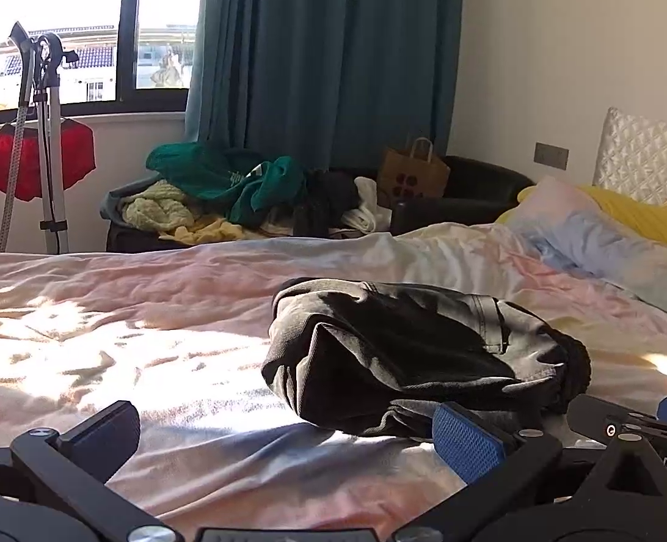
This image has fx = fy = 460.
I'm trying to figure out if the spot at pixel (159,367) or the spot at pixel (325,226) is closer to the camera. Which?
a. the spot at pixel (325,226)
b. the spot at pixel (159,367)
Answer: b
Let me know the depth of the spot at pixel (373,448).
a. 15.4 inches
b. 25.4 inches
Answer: a
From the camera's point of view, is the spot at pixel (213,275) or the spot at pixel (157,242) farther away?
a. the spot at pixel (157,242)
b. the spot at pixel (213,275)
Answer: a
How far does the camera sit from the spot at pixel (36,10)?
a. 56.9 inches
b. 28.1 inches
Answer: a
